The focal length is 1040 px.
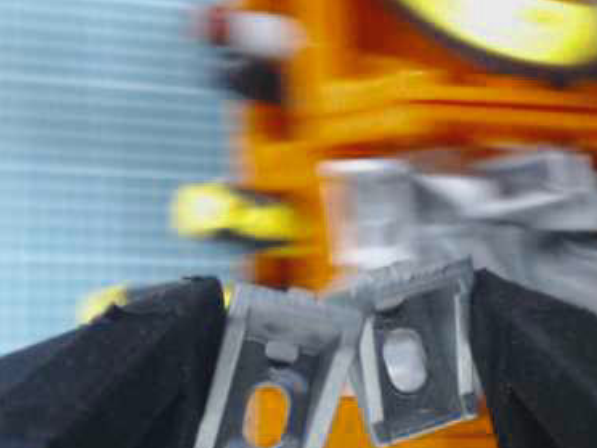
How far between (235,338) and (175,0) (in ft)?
1.496

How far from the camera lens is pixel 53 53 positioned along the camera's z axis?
0.562 metres

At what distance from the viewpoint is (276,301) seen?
152 millimetres

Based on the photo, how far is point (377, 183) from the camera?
0.344 metres

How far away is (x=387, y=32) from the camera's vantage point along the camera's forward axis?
0.404 meters

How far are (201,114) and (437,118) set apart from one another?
0.270 m

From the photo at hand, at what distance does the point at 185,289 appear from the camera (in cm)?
14.1

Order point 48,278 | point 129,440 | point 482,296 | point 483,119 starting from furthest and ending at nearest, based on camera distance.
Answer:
point 48,278 → point 483,119 → point 482,296 → point 129,440

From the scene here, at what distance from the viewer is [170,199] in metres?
0.578

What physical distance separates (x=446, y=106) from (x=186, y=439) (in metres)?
0.220

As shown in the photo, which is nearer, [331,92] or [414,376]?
[414,376]

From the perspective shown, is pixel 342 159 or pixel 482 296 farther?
pixel 342 159

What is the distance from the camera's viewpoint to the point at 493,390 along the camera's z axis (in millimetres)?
138

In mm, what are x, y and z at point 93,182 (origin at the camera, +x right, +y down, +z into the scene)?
(-110, -22, 567)

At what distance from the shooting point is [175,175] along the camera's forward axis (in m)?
0.579

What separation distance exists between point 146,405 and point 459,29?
0.952ft

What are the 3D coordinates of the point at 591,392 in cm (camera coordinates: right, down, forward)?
(2.8, 1.6, 9.8)

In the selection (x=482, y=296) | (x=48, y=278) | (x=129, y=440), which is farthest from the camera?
(x=48, y=278)

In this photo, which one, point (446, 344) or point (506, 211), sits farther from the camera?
point (506, 211)

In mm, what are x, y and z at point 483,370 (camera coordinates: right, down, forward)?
(26, 20, 142)

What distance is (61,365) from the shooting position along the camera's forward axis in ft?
0.354

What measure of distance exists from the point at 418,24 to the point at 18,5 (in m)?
0.258

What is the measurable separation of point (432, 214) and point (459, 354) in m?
0.187
